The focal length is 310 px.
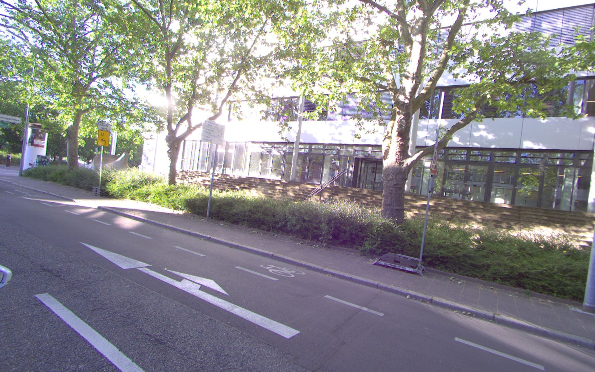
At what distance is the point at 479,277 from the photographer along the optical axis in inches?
276

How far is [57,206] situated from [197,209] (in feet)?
15.7

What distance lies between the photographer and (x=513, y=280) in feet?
21.8

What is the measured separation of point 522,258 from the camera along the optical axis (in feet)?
23.1

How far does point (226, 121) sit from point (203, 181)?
9.13 meters

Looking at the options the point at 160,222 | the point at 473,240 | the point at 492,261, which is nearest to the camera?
the point at 492,261

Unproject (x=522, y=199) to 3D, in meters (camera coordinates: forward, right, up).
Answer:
(19.81, 14.49, -0.34)

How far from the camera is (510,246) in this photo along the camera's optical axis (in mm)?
7489

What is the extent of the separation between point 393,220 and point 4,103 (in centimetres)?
5004

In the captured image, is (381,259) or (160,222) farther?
(160,222)

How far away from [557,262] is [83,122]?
25.1m

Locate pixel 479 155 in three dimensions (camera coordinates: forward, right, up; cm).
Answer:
(2045, 1207, 247)

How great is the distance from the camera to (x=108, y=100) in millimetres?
22604

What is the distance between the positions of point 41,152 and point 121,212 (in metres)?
22.5

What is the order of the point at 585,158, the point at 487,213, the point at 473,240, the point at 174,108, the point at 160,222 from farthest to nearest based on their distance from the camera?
the point at 585,158, the point at 174,108, the point at 487,213, the point at 160,222, the point at 473,240

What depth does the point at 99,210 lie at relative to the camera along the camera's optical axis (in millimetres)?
11613

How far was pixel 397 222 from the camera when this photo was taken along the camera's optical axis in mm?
8505

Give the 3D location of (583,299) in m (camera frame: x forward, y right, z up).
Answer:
(6.04, 5.63, -2.00)

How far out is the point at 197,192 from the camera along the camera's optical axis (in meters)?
12.7

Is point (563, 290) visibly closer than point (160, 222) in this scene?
Yes

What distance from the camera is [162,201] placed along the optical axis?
42.2ft

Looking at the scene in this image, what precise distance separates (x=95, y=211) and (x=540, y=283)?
44.3ft

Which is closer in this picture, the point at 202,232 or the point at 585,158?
the point at 202,232
